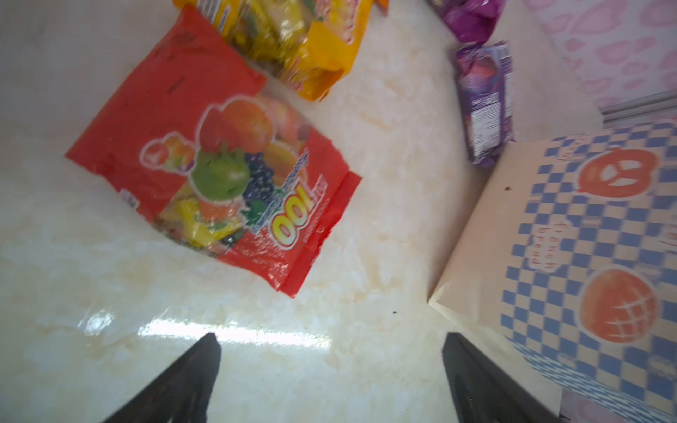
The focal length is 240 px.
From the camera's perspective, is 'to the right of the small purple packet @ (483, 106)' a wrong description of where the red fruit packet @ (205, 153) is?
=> yes
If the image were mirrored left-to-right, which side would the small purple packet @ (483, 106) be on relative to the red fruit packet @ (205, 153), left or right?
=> left
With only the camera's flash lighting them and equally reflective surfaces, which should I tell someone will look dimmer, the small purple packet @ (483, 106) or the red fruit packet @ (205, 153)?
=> the small purple packet
